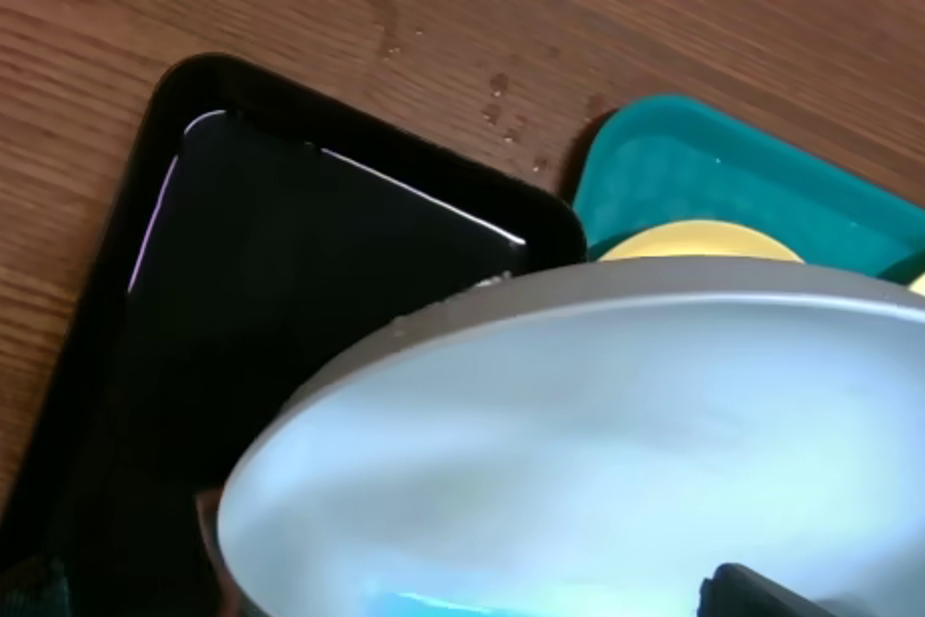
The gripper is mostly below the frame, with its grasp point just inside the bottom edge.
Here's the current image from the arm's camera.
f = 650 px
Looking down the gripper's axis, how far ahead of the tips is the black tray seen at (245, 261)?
roughly 0.203 m
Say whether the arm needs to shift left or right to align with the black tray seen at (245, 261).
left
